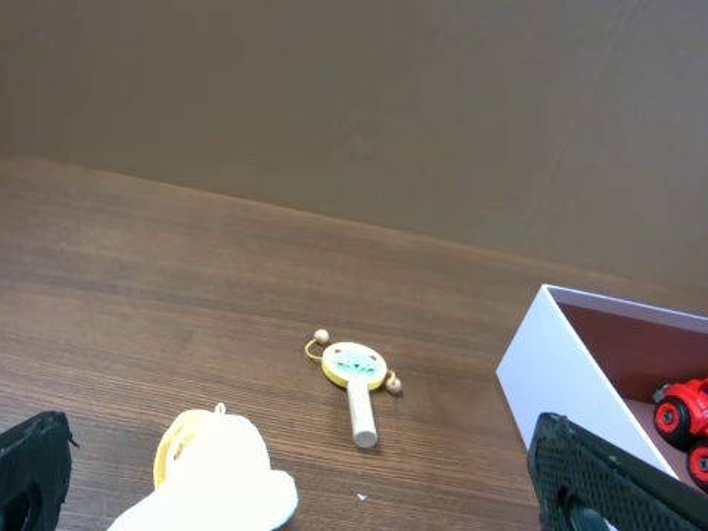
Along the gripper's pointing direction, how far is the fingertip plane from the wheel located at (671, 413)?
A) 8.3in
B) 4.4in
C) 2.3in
A)
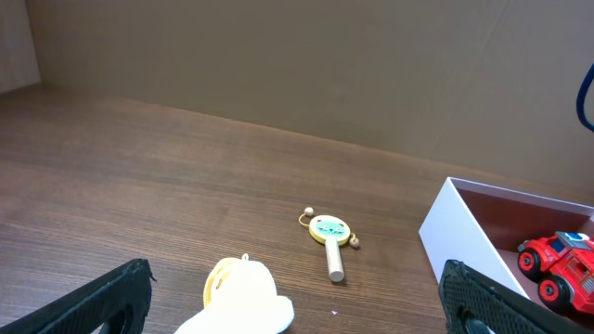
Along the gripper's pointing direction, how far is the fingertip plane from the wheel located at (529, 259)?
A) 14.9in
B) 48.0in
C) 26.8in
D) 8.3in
D)
